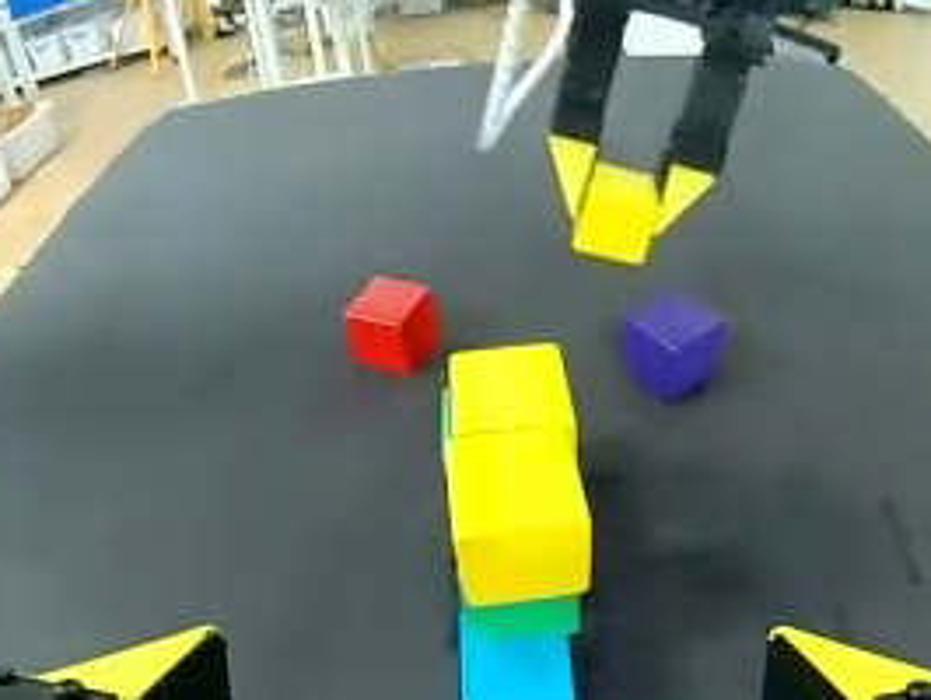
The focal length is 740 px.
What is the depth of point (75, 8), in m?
3.460
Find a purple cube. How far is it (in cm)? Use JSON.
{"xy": [677, 337], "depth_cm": 29.6}
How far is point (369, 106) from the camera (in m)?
0.585
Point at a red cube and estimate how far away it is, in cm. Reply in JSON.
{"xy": [397, 334], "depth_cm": 31.5}
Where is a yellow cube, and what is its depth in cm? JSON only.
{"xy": [519, 512], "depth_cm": 16.1}
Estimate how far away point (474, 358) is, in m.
0.199
